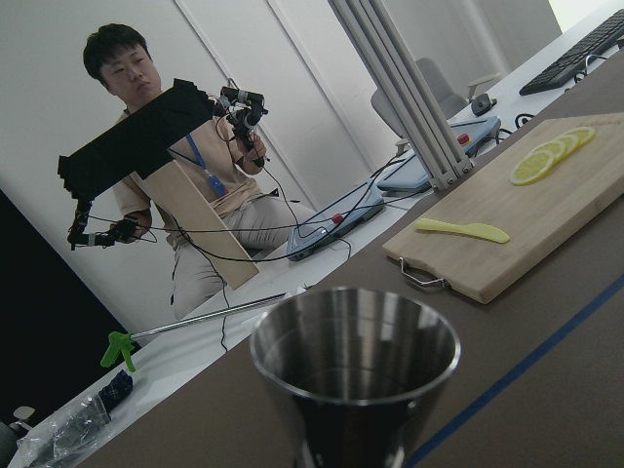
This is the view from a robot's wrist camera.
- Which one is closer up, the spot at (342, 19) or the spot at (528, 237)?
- The spot at (528, 237)
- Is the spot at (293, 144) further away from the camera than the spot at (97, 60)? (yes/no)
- Yes
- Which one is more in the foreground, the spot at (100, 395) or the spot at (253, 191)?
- The spot at (100, 395)
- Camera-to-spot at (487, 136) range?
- 1.111m
